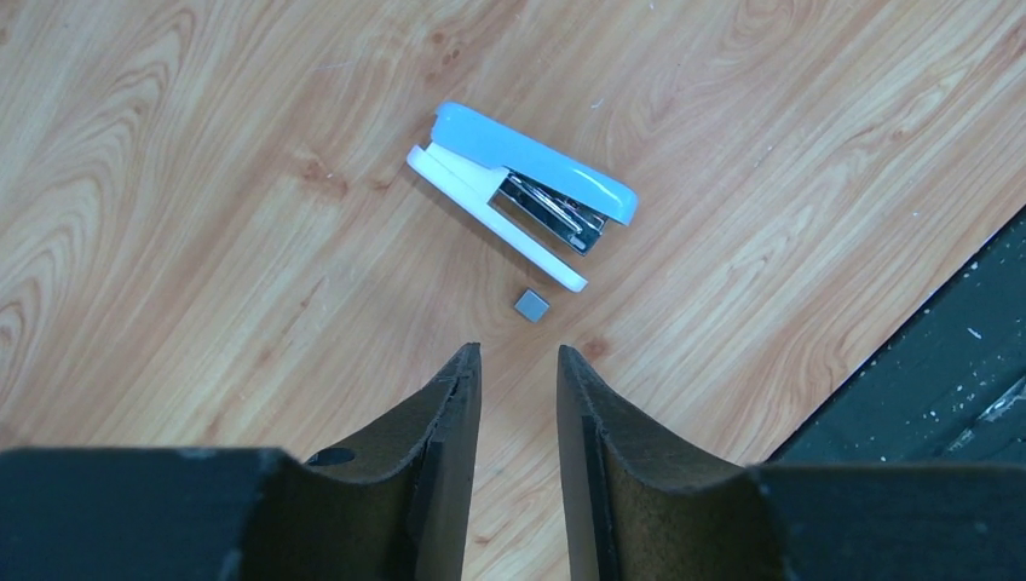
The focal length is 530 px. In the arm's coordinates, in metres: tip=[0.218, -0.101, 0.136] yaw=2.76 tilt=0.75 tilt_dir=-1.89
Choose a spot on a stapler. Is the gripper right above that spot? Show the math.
Stapler: pixel (482, 160)
Spot straight below the gripper: (533, 296)
Gap right in the picture ≈ -0.023 m
Gap up in the picture ≈ 0.066 m
Picture right, in the arm's axes = (cos(yaw), sin(yaw)) = (cos(2.76), sin(2.76)) = (-0.928, 0.372)
Picture up, in the arm's axes = (-sin(yaw), cos(yaw)) = (-0.372, -0.928)
Move = gap right × picture right + gap up × picture up = -0.023 × (-0.928, 0.372) + 0.066 × (-0.372, -0.928) = (-0.003, -0.070) m
Target = tip + move = (0.218, -0.101) + (-0.003, -0.070) = (0.215, -0.171) m
Distance to move = √((-0.003)² + (-0.070)²) = 0.070 m
Lined up (within 0.02 m)? 0.070 ≥ 0.02, so no
